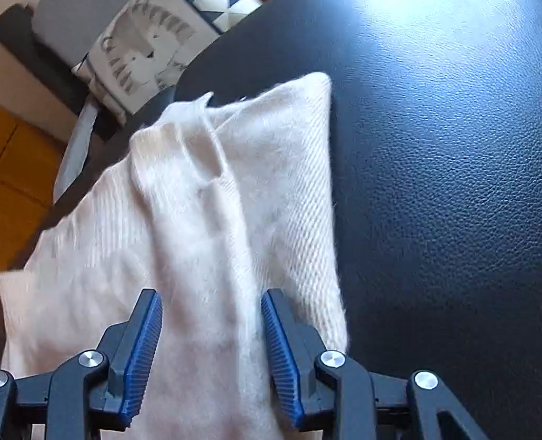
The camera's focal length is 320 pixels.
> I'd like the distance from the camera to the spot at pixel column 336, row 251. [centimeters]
Its depth is about 13.6 centimetres.
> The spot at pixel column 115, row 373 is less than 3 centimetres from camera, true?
No
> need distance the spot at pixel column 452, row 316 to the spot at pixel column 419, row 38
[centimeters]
Roughly 14.7 centimetres.
